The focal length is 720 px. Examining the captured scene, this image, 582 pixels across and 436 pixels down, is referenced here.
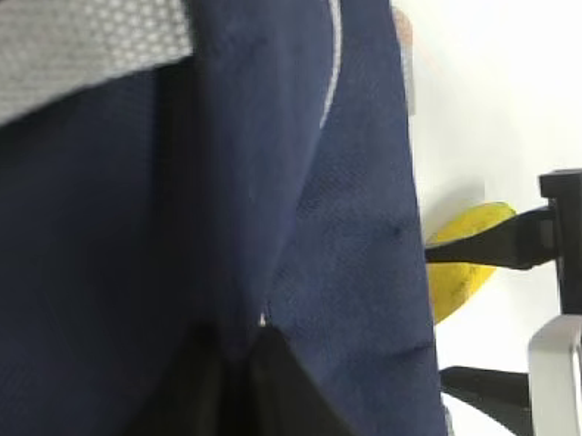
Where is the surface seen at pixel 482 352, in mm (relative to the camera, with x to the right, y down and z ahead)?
(130, 92, 512)

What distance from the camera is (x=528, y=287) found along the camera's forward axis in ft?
1.77

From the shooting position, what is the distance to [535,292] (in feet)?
1.78

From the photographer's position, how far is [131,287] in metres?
0.12

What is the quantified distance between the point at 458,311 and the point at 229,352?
1.350 feet

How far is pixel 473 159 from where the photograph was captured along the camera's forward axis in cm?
49.6

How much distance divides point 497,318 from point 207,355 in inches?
17.61

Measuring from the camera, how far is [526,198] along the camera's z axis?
1.735ft

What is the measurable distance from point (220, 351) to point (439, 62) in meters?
0.40

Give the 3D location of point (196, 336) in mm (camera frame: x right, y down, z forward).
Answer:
(-15, 18, 111)

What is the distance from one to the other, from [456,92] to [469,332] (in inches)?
6.33

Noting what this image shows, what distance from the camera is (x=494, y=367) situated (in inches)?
20.48

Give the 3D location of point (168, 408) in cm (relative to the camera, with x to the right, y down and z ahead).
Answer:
(-1.5, 2.3, 8.8)

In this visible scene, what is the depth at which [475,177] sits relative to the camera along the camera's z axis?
49.7 cm

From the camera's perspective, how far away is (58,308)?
0.12 meters

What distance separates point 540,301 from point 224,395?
48.7cm

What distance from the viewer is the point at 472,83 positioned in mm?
489

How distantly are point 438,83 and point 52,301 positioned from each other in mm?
392
